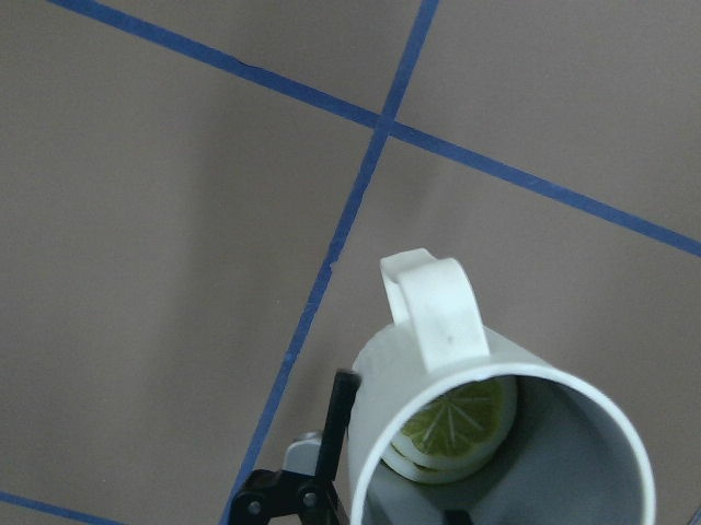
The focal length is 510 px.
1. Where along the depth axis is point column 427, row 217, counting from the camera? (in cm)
about 35.3 cm
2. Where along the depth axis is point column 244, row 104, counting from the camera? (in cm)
about 32.5 cm
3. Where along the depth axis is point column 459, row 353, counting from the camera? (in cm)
about 16.0 cm
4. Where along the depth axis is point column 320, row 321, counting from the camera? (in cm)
about 37.9 cm
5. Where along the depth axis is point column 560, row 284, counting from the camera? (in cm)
about 37.3 cm
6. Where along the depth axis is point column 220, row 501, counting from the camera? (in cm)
about 43.4 cm
